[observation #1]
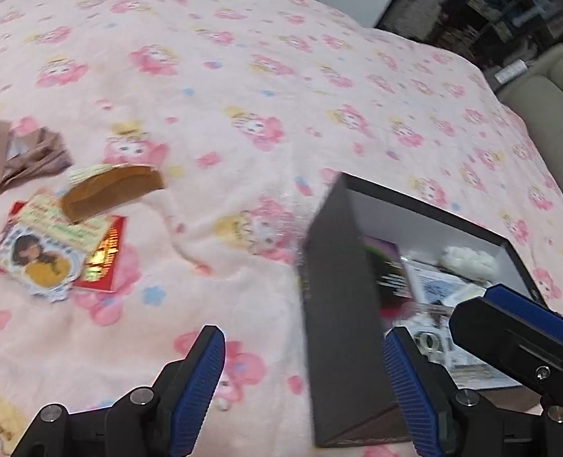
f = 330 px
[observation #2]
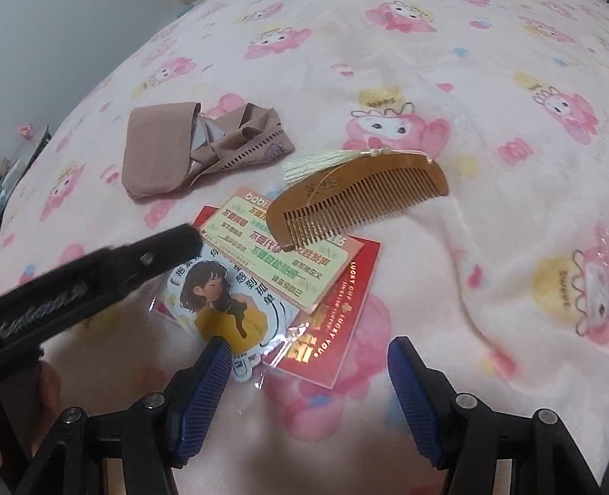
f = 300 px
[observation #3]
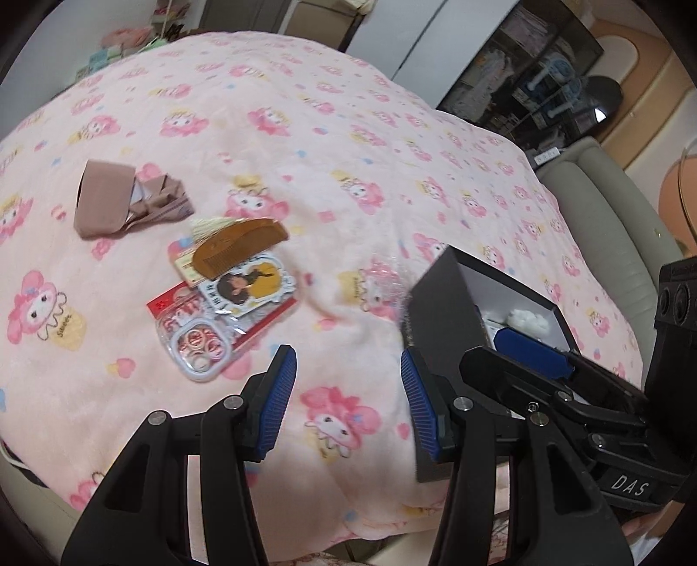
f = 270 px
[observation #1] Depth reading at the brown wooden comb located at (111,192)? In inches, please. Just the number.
12.8
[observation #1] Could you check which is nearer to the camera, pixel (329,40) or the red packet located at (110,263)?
red packet located at (110,263)
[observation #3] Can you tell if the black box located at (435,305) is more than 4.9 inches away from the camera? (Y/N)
Y
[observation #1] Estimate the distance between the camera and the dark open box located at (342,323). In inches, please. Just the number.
9.7
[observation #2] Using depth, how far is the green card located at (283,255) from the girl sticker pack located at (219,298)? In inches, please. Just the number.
1.9
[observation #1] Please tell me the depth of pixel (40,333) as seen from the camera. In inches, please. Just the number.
8.4
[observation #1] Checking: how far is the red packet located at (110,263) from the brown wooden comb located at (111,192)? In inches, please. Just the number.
3.5
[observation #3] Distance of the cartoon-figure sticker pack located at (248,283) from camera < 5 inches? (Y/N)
N
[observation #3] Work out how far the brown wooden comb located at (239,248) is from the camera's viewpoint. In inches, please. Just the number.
10.9
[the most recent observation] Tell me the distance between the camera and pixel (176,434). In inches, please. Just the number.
2.4
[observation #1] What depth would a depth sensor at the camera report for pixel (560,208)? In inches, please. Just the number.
24.9
